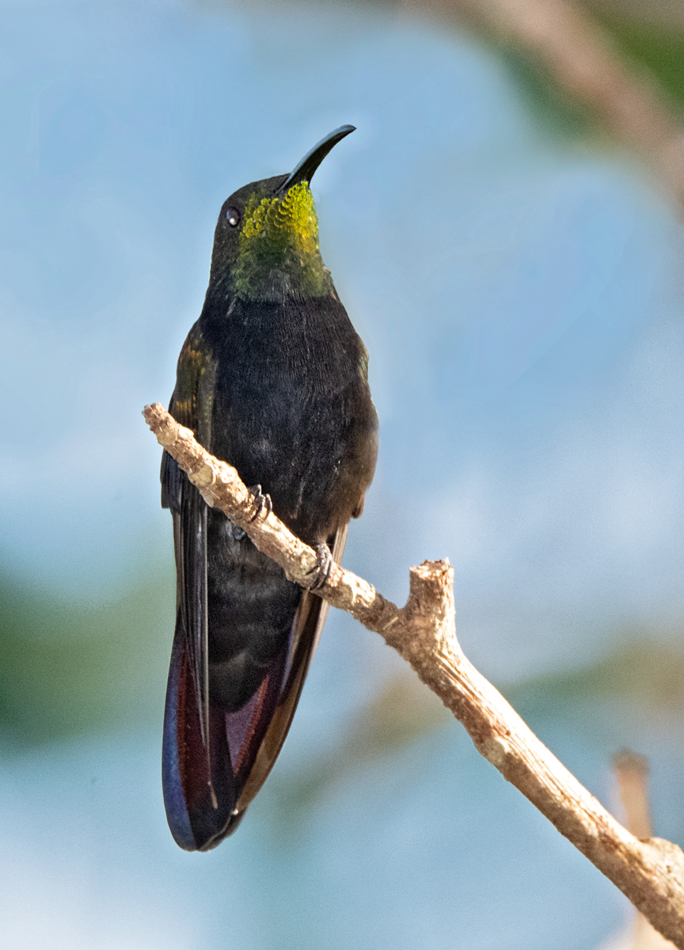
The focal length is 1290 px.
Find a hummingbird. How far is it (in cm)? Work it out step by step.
Location: (293, 467)
Edges: (207, 849), (327, 137)
Size in pixels = √((327 - 207)² + (849 - 137)²) = 722 px
True size ≈ 11.0 cm
Depth = focal length · true size / size in pixels = 1290 · 11.0 / 722 = 19.7 cm
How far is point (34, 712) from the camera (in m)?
0.23
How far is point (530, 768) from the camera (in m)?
0.17
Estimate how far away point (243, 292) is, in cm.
19.5
